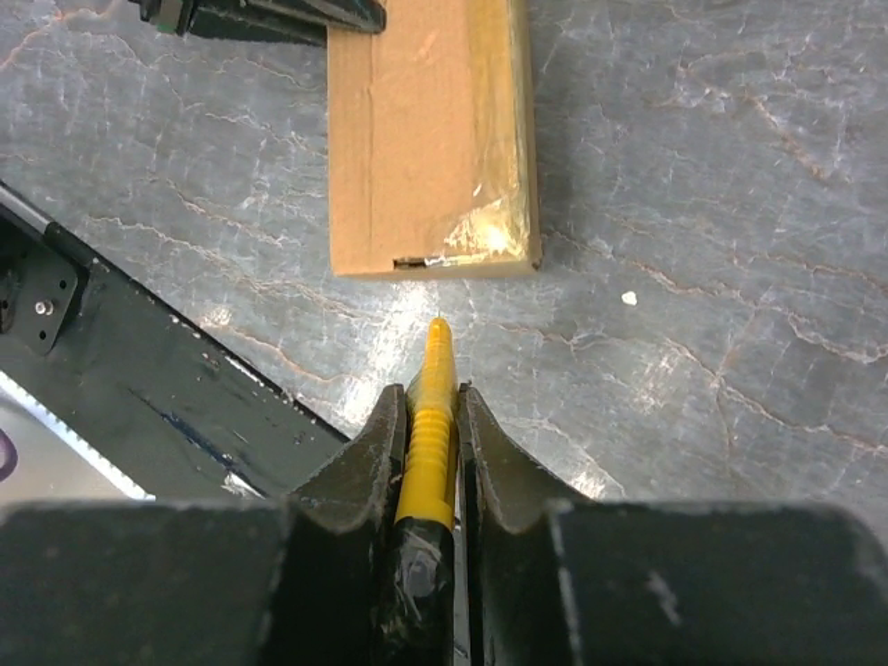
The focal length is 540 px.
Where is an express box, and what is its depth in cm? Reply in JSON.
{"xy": [432, 140], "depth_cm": 23.7}
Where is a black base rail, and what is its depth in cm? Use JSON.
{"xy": [125, 361], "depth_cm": 35.7}
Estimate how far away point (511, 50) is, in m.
0.22
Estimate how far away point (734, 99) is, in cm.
24.6
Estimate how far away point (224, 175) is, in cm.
32.7
